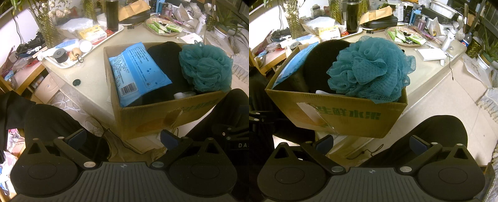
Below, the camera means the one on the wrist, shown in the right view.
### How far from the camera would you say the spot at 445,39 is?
435 mm.

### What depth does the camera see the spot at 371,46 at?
131 mm.

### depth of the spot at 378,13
488 mm.

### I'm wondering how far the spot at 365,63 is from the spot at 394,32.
551 mm.

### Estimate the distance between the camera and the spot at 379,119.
189 mm.

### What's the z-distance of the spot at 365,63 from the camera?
128 mm.

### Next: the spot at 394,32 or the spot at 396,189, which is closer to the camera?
The spot at 396,189.

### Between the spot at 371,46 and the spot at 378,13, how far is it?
572 mm.

